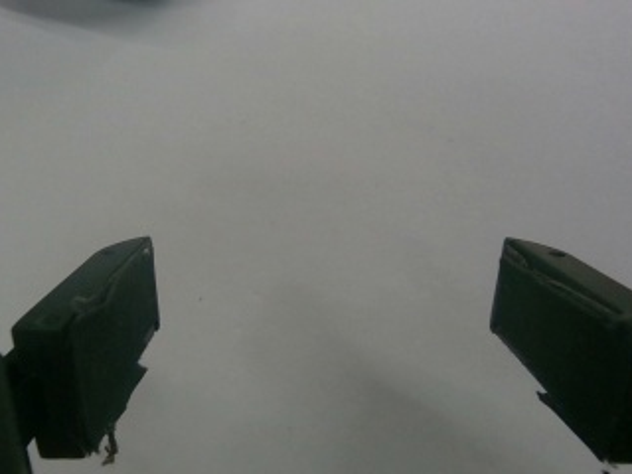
Question: What depth would a depth sensor at the camera report for the spot at (528, 431)? A rough figure will do.
Answer: It's 13 centimetres away.

Question: What depth would a depth sensor at the camera report for the spot at (386, 176)? A rough figure will do.
Answer: It's 18 centimetres away.

Question: What depth would a depth sensor at the camera report for the spot at (348, 145)? A rough figure will do.
Answer: It's 19 centimetres away.

Question: What depth would a depth sensor at the camera report for the spot at (299, 378)? A rough figure will do.
Answer: It's 13 centimetres away.

Question: What depth would a depth sensor at the camera report for the spot at (198, 247)? A rough figure will do.
Answer: It's 15 centimetres away.

